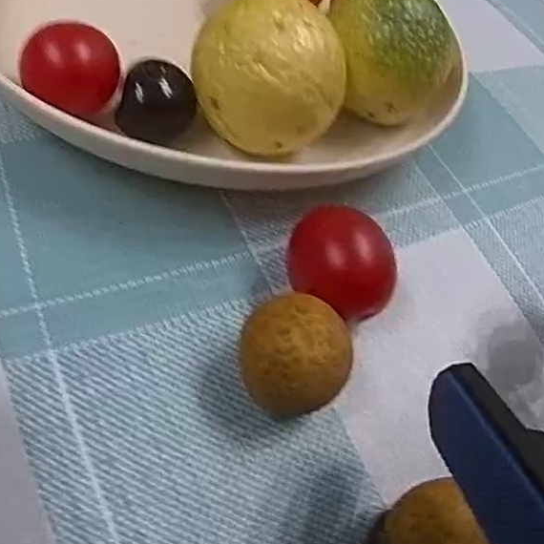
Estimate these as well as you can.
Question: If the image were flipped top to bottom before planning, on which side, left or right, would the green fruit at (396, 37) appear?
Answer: right

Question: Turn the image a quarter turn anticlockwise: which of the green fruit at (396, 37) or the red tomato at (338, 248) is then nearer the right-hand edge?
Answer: the red tomato

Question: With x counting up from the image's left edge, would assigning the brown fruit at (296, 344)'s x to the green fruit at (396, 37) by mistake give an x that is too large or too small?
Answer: too small

